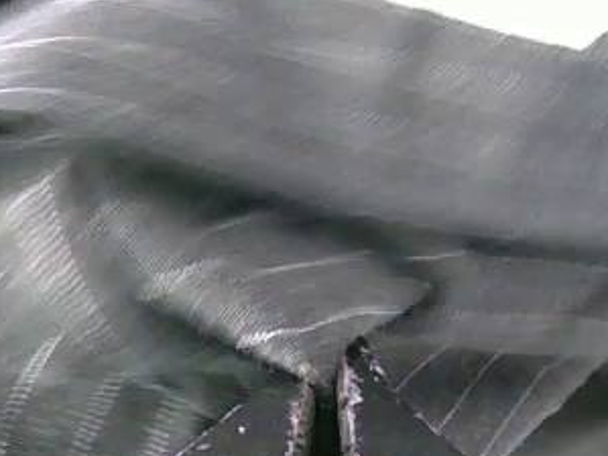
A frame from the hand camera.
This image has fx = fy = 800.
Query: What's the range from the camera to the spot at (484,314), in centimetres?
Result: About 15.7 cm.
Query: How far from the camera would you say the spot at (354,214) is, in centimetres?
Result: I'd estimate 15.4 cm.
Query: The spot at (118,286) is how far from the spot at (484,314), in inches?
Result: Best guess: 2.8 in.
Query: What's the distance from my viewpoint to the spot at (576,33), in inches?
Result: Around 16.4 in.
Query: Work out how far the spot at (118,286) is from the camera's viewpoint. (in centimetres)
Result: About 13.9 cm.
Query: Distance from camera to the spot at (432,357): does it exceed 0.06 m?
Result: Yes
